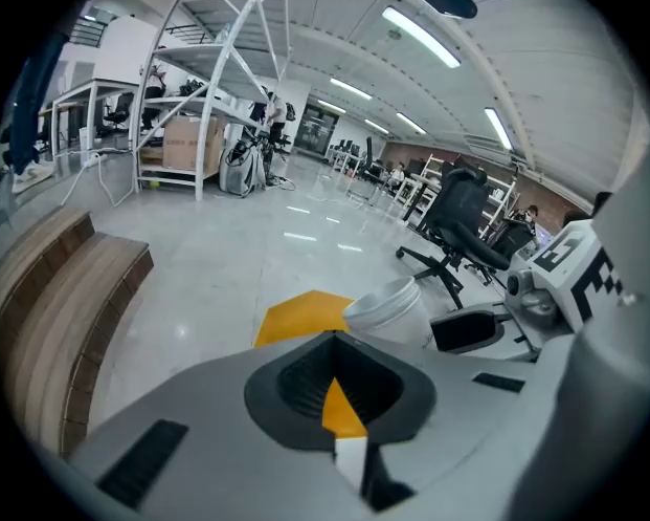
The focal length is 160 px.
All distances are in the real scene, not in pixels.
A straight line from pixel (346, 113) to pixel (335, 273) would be 6.5 m long.
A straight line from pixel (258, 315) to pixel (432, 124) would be 6.1 m long.
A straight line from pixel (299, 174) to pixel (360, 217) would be 1.5 m long.
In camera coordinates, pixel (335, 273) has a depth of 0.8 m.
